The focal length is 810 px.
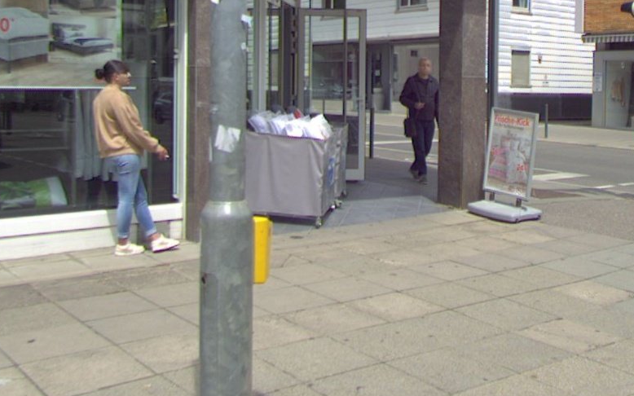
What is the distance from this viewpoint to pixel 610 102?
26.3 meters

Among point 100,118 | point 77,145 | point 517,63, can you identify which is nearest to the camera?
point 100,118

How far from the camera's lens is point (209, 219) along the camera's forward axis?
280 inches

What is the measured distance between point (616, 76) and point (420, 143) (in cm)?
1780

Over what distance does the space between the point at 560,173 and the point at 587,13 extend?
45.8ft

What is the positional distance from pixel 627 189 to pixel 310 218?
5.30 metres

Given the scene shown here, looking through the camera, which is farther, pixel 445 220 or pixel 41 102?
pixel 41 102

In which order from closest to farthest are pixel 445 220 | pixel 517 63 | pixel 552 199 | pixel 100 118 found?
pixel 100 118 → pixel 445 220 → pixel 552 199 → pixel 517 63

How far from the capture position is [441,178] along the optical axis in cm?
916

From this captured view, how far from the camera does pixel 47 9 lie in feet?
21.1

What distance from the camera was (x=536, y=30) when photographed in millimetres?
31135

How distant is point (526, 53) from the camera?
3103 cm

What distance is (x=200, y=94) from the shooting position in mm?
6927

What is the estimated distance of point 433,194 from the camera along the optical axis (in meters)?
9.64

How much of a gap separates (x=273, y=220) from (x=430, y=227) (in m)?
1.51

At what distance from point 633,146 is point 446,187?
12.4 metres

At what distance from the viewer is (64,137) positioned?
7550 millimetres

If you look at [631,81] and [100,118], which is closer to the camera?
[100,118]

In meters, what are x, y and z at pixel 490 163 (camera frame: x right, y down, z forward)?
(1.94, -0.36, 8.84)

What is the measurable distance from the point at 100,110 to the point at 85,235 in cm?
98

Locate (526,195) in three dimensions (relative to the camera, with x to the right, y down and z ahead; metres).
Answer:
(2.62, -0.04, 9.98)

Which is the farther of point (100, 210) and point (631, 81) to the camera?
point (631, 81)

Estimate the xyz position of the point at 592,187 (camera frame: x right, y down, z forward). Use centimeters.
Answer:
(387, -13, 1112)
